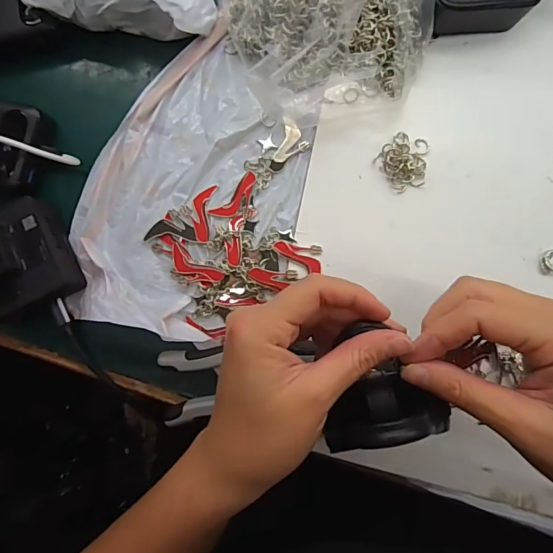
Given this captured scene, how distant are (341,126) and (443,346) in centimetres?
18.7

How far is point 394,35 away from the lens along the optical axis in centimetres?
29.1

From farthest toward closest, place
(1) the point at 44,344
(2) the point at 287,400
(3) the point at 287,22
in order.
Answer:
(1) the point at 44,344 → (3) the point at 287,22 → (2) the point at 287,400

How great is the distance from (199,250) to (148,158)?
0.09 meters

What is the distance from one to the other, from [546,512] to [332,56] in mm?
358

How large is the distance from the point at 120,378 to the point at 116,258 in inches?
3.67

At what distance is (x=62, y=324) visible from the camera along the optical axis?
0.31 metres

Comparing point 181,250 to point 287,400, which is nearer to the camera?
point 287,400

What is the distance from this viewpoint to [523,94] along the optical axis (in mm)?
306

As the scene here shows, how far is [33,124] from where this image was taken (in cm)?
30.6

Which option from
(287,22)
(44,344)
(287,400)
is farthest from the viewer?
(44,344)

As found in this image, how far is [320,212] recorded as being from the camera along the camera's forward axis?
1.025 feet

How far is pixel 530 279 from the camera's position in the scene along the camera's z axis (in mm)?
300

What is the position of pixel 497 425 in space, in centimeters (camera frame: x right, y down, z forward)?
(10.1, 6.7, 19.7)

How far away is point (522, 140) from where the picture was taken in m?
0.30

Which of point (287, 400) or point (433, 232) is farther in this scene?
point (433, 232)

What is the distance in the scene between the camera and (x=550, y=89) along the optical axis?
0.999 ft

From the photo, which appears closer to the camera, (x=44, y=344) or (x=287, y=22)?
(x=287, y=22)

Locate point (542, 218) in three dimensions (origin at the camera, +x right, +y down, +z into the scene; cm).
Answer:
(19.4, -4.4, 30.0)

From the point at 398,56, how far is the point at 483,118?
0.08 m

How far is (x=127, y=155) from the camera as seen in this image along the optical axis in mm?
317

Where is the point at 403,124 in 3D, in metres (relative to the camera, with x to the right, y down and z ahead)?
(0.098, -0.119, 0.304)

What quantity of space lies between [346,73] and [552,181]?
0.568ft
